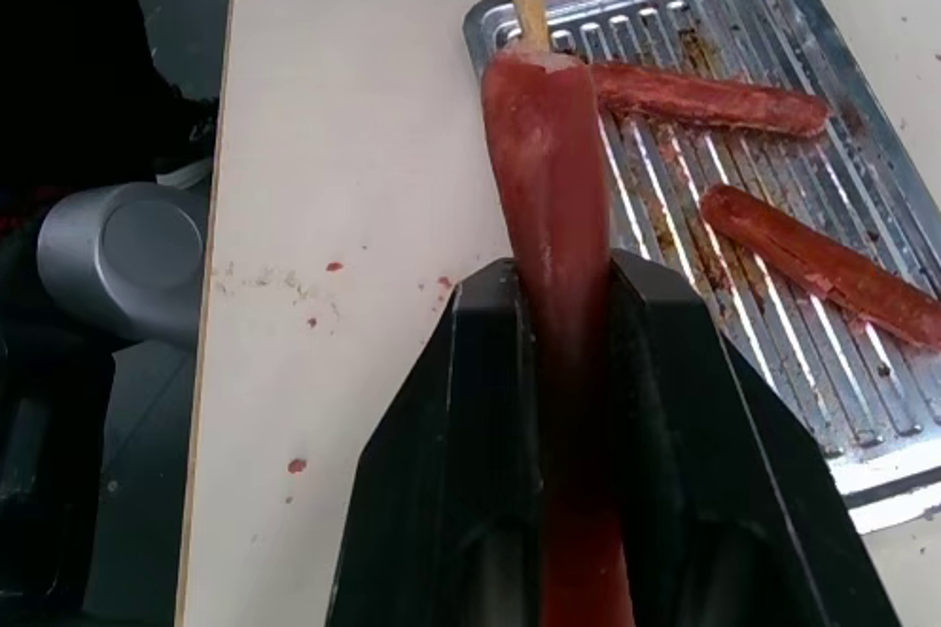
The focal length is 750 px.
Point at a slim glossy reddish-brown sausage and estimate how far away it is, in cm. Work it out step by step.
Location: (805, 254)
Endpoints: (820, 294), (845, 247)
Apparent size = sqrt((845 - 820)^2 + (294 - 247)^2) = 53 px
Real size: about 1.7 cm
Depth = focal length * real size / apparent size = 750 * 1.7 / 53 = 24.1 cm
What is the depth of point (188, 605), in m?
0.23
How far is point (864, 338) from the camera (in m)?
0.24
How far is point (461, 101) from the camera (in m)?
0.30
